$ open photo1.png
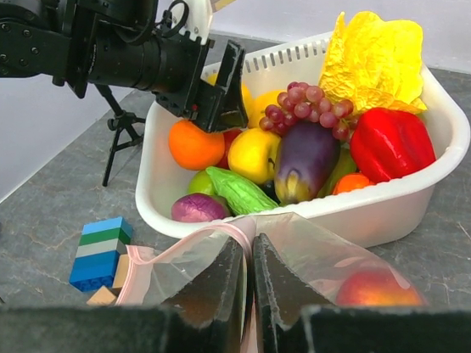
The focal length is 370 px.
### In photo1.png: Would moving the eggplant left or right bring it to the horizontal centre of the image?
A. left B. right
A. left

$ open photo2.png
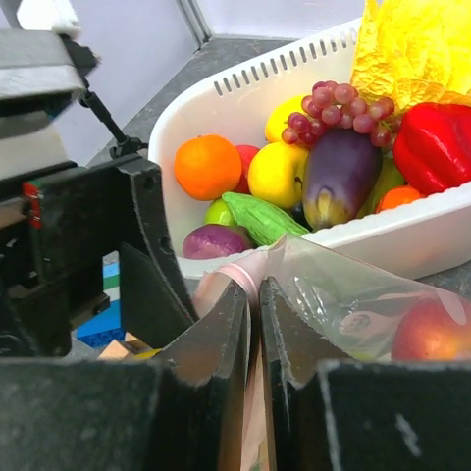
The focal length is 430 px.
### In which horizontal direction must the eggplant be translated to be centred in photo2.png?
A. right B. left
B. left

